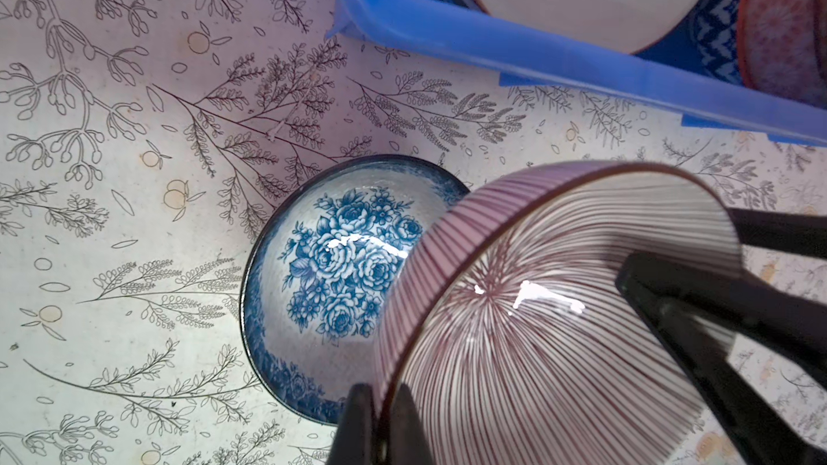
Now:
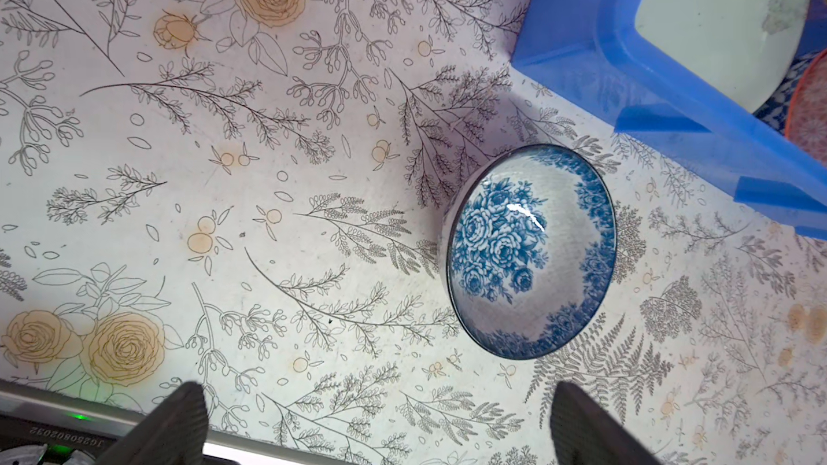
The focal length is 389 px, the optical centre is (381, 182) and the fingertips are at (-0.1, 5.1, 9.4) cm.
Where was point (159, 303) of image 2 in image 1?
out of view
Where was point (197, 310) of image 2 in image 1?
out of view
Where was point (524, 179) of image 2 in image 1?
[374, 185]
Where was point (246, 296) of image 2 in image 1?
[49, 411]
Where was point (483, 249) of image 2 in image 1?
[349, 275]
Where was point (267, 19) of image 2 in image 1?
out of view
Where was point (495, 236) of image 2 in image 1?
[362, 256]
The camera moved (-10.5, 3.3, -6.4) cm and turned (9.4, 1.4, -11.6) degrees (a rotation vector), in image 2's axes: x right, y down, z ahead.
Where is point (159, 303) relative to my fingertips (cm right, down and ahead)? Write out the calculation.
Same point in image 1: out of view, so can't triangulate
Depth ≈ 21.6 cm
Right of the camera ≈ -12.3 cm
Down from the camera ≈ 6.2 cm
From the fingertips = (right, down, depth) − fingertips = (-12.3, 6.2, 21.6) − (-0.1, 5.1, 9.4) = (-12.2, 1.1, 12.2) cm
If I closed now, would that point be between the fingertips? no
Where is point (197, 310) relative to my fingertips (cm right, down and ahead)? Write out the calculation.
Same point in image 1: out of view, so can't triangulate
Depth ≈ 22.2 cm
Right of the camera ≈ -10.4 cm
Down from the camera ≈ 6.8 cm
From the fingertips = (right, down, depth) − fingertips = (-10.4, 6.8, 22.2) − (-0.1, 5.1, 9.4) = (-10.3, 1.7, 12.8) cm
If I closed now, would that point be between the fingertips? no
